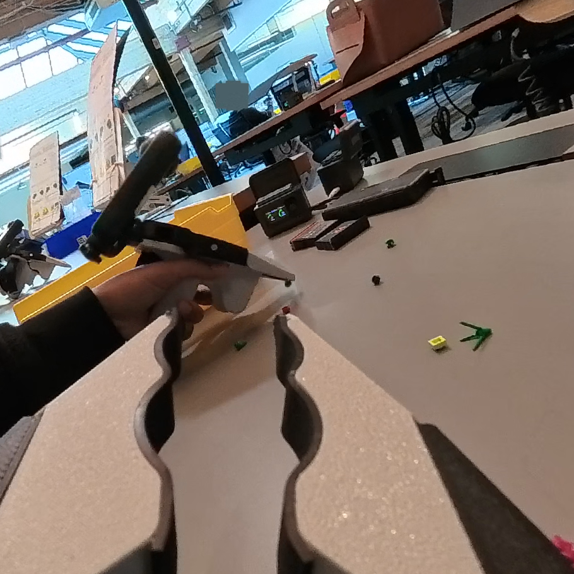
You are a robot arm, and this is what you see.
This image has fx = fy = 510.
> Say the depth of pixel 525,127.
70.4 centimetres
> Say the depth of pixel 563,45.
194.9 centimetres
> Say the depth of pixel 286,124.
290.0 centimetres
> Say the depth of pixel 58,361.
41.4 centimetres
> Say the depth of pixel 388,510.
7.4 centimetres
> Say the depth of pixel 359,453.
8.4 centimetres
